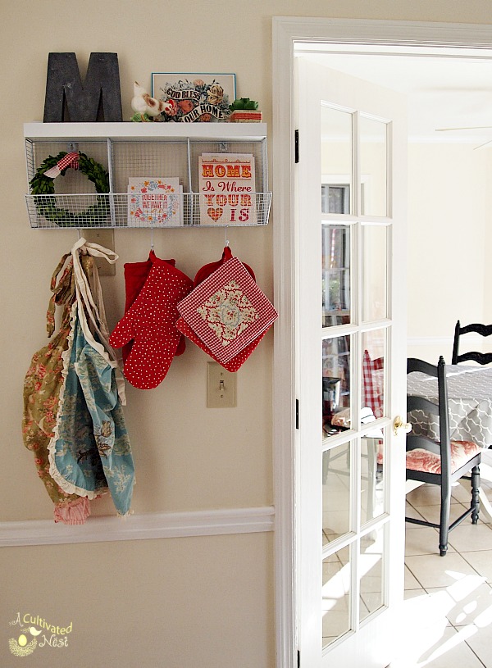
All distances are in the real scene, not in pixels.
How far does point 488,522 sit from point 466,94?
8.34 feet

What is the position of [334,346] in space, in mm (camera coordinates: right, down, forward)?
(301, 42, 1949)

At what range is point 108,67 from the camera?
1.49 meters

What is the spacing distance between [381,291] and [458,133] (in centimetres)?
291

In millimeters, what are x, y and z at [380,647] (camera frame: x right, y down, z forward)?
(507, 1185, 2184)

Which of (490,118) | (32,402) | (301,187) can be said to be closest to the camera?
(32,402)

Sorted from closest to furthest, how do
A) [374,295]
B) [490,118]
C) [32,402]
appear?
[32,402]
[374,295]
[490,118]

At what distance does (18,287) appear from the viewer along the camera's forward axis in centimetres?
156

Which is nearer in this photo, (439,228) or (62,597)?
(62,597)

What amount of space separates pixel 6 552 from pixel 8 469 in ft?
0.78

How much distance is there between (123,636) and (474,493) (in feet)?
7.51

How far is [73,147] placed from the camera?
4.97 ft

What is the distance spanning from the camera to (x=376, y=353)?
6.90 feet

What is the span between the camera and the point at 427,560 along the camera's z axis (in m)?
2.98

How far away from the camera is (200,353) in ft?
5.34

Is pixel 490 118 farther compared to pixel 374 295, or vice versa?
pixel 490 118

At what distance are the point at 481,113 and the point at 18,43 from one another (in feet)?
11.1

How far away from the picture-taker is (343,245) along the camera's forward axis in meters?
1.95

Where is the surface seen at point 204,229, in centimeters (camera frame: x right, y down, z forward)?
(-11, -29, 158)

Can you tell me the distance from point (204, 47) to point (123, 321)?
76 centimetres

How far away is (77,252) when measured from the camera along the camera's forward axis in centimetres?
149

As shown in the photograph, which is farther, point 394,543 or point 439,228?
point 439,228

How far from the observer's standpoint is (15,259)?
1550 mm
